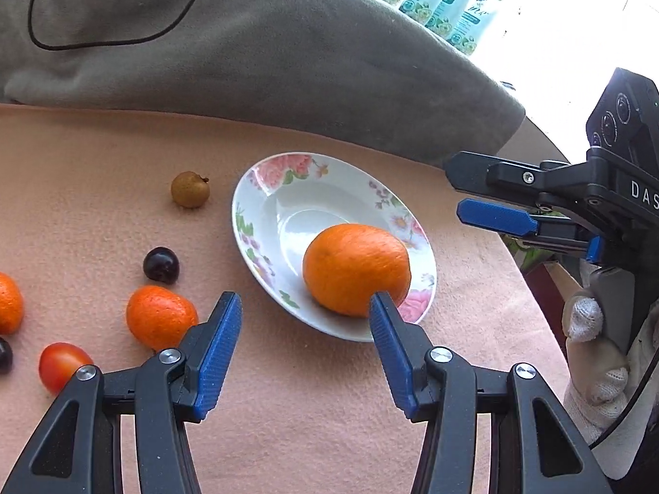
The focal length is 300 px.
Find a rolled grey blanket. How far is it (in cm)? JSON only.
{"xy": [263, 35], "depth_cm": 22.1}
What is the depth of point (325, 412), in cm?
15.2
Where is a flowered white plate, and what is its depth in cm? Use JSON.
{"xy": [273, 190], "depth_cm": 24.4}
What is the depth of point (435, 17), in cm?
41.3
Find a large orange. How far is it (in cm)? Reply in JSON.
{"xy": [355, 270], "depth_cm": 16.1}
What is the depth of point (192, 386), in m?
0.066
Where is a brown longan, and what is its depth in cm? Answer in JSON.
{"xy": [190, 189], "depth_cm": 20.7}
